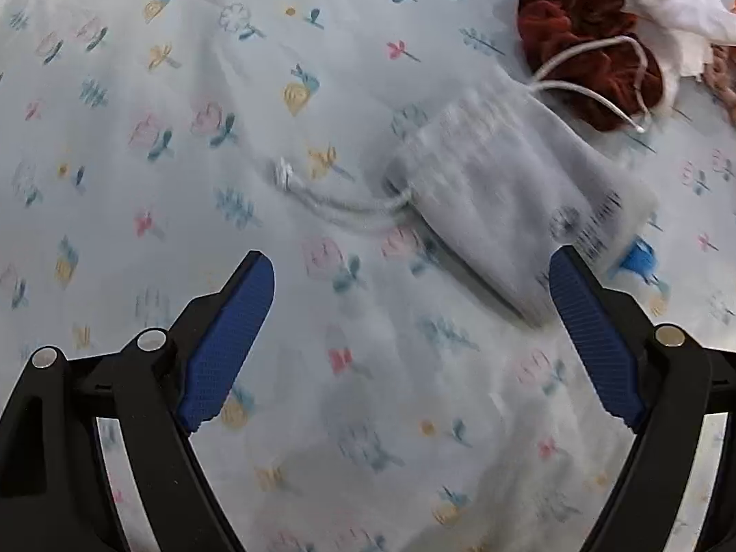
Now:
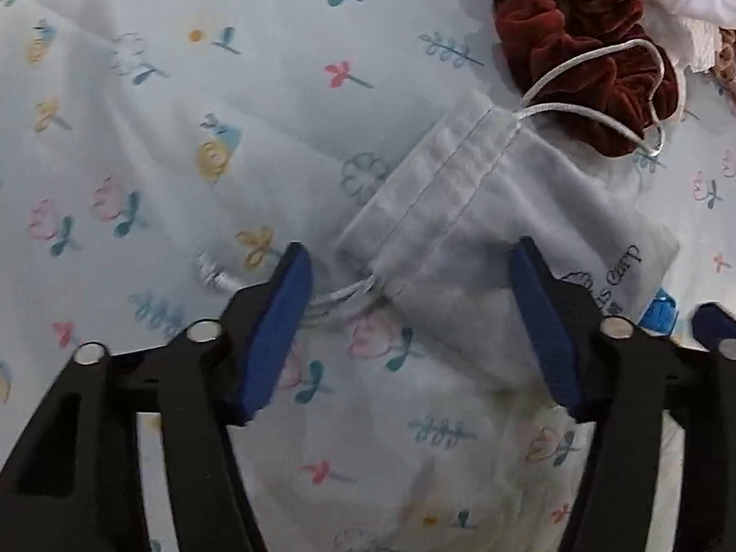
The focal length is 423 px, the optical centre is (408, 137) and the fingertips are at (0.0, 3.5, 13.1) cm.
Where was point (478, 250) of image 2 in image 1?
[491, 182]
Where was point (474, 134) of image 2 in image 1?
[494, 96]
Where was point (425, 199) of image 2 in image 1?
[453, 137]
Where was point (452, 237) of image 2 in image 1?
[472, 169]
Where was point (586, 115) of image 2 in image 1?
[582, 92]
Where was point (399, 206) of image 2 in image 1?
[433, 141]
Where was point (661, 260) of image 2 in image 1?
[639, 210]
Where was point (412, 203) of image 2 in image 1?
[443, 139]
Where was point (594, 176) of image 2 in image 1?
[588, 143]
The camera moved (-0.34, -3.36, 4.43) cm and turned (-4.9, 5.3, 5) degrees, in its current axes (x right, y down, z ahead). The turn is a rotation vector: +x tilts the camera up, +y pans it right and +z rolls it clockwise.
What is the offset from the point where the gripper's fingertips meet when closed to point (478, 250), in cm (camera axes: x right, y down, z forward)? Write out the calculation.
Match in image 1: (491, 182)
Lens distortion: small
Corrected for the turn = (491, 182) rotated by (4.9, -5.3, -5) degrees = (453, 140)
Parallax in y = 140 − 250 = -110 px
Pixels from centre = 140 − 137 = 3 px
Depth = (focal length × move down − pixels from centre × move ahead) ÷ parallax = (423 × (-3.36) − 3 × 4.43) ÷ (-110) = (-1421.28 − 13.29) ÷ (-110) = -1434.57 ÷ (-110) = 13.0 cm
Right of the camera = (x − centre x) × depth ÷ focal length = (478 − 408) × 13.0 ÷ 423 = 2.2 cm
Down from the camera = (y − centre y) × depth ÷ focal length = (250 − 137) × 13.0 ÷ 423 = 3.5 cm
From the fingertips = (right, down, depth) − fingertips = (2.2, 3.5, 13.0) − (0.0, 3.5, 13.1) = (2.2, 0.0, -0.1) cm
If I closed now, would that point be between the fingertips? maybe
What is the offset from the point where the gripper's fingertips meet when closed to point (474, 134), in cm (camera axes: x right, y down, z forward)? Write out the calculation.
Match in image 1: (494, 96)
Lens distortion: small
Corrected for the turn = (494, 96) rotated by (4.9, -5.3, -5) degrees = (449, 54)
Parallax in y = 54 − 134 = -80 px
Pixels from centre = 54 − 137 = -83 px
Depth = (focal length × move down − pixels from centre × move ahead) ÷ parallax = (423 × (-3.36) − (-83) × 4.43) ÷ (-80) = (-1421.28 − (-367.69)) ÷ (-80) = -1053.59 ÷ (-80) = 13.2 cm
Right of the camera = (x − centre x) × depth ÷ focal length = (474 − 408) × 13.2 ÷ 423 = 2.1 cm
Down from the camera = (y − centre y) × depth ÷ focal length = (134 − 137) × 13.2 ÷ 423 = -0.1 cm
From the fingertips = (right, down, depth) − fingertips = (2.1, -0.1, 13.2) − (0.0, 3.5, 13.1) = (2.1, -3.6, 0.1) cm
If I closed now, would that point be between the fingertips? no
